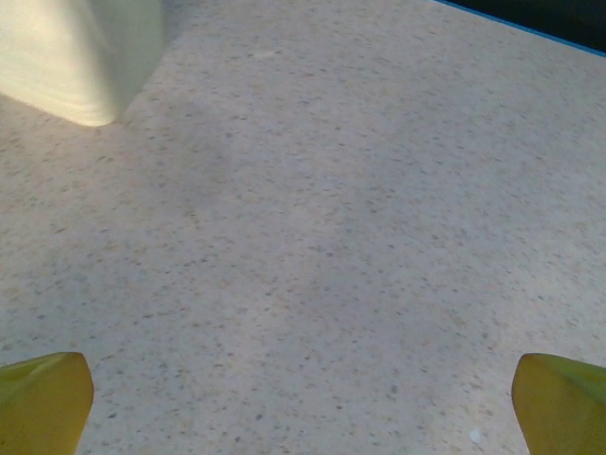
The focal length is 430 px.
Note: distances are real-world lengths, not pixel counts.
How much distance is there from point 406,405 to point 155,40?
342 mm

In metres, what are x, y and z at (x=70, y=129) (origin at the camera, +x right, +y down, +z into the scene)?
(-0.184, -0.077, 0.331)

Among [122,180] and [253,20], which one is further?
[253,20]

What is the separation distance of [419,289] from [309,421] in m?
0.127

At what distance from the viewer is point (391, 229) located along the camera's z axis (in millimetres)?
347

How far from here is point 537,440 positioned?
0.087 m

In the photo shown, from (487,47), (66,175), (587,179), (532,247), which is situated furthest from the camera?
(487,47)

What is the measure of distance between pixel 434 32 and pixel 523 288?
274 mm

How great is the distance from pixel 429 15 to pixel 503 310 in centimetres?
31.4

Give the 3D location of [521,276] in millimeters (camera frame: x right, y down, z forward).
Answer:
(178, 40, 351)

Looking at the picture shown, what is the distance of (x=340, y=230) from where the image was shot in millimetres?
339

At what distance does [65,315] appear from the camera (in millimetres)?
280

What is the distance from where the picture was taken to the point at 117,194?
0.318 meters

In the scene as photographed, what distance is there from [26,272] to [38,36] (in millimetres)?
153

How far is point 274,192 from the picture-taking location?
34.1 centimetres

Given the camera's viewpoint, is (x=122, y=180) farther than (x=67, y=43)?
Yes

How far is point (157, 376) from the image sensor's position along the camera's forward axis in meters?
0.277

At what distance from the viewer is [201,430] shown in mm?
270

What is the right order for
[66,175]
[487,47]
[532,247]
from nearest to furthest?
[66,175] → [532,247] → [487,47]

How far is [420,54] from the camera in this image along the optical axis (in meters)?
0.427

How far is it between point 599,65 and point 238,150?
41.3 centimetres

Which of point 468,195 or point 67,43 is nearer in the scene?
point 67,43

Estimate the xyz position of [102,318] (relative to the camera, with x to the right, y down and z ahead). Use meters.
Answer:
(-0.135, 0.061, 0.284)
